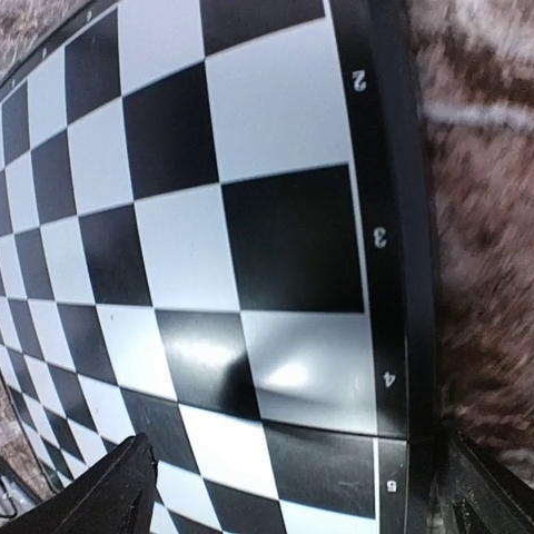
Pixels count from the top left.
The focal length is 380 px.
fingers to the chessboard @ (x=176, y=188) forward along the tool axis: 4.2 cm
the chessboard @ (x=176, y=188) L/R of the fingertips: left
